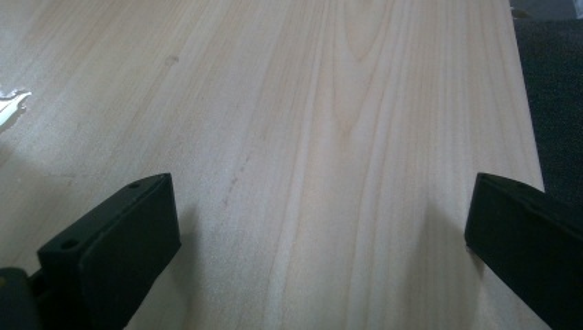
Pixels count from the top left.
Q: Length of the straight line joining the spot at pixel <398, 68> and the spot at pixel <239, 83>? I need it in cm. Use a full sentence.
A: As the crow flies, the spot at pixel <398, 68> to the spot at pixel <239, 83> is 6.9 cm.
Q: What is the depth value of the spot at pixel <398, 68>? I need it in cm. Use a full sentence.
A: The spot at pixel <398, 68> has a depth from the camera of 13.0 cm.
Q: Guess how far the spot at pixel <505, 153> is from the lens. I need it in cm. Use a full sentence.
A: The depth of the spot at pixel <505, 153> is 11.0 cm.
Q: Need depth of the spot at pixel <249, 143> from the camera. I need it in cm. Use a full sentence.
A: From the viewpoint of this photo, the spot at pixel <249, 143> is 11.2 cm away.
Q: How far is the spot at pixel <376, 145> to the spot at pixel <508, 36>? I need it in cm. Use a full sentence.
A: Taking depth into account, the spot at pixel <376, 145> and the spot at pixel <508, 36> are 9.3 cm apart.
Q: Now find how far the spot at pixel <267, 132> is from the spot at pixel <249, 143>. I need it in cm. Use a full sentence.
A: The straight-line distance between the spot at pixel <249, 143> and the spot at pixel <267, 132> is 0.8 cm.
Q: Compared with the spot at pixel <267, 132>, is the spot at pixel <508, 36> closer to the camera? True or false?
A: false
